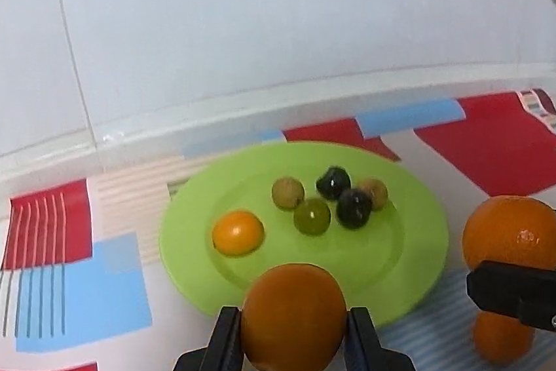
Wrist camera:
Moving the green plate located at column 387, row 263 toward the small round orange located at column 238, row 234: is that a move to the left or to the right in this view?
left

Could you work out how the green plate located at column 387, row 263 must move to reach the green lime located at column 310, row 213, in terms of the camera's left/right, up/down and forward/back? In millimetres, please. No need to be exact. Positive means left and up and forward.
55, 37, 17

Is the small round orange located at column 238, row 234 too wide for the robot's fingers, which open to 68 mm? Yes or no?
no

